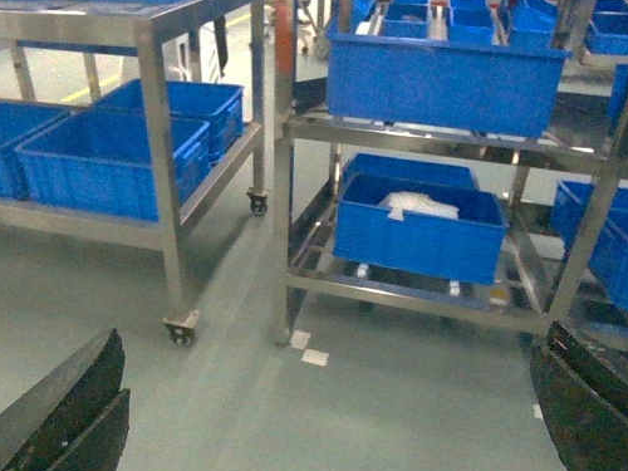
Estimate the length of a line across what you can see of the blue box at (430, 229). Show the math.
True size ≈ 40.6 cm
Opposite edges: (338, 214), (501, 241)
Size in pixels = √((501 − 338)² + (241 − 214)²) = 165 px
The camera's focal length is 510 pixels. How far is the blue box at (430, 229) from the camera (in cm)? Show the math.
Depth = focal length × true size ÷ size in pixels = 510 × 40.6 ÷ 165 = 125.5 cm
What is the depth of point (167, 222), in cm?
124.4
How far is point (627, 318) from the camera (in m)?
1.267
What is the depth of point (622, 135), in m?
0.939
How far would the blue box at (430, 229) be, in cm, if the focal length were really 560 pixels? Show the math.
Depth = focal length × true size ÷ size in pixels = 560 × 40.6 ÷ 165 = 137.8 cm
